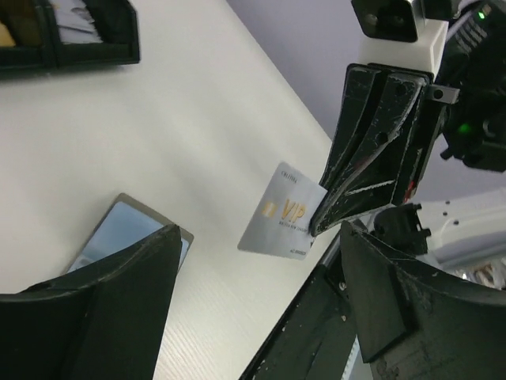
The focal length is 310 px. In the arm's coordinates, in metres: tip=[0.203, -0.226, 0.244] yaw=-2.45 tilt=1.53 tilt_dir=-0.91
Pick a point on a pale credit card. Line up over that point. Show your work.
Pale credit card: at (278, 227)
Spot straight below the gripper: (115, 326)
Error right in the picture ~ 0.029 m
Error up in the picture ~ 0.021 m
Picture right, in the arm's axes = (cos(yaw), sin(yaw)) = (cos(-2.45), sin(-2.45)) = (-0.770, -0.638)
Picture up, in the arm's axes = (-sin(yaw), cos(yaw)) = (0.638, -0.770)
Move = error right * picture right + error up * picture up = 0.029 * (-0.770, -0.638) + 0.021 * (0.638, -0.770) = (-0.009, -0.035) m
New position = tip + move = (0.203, -0.226) + (-0.009, -0.035) = (0.194, -0.261) m
Length of the move = sqrt((-0.009)**2 + (-0.035)**2) = 0.036 m
Lined up before the move (within 0.02 m)? 0.036 >= 0.02, so no
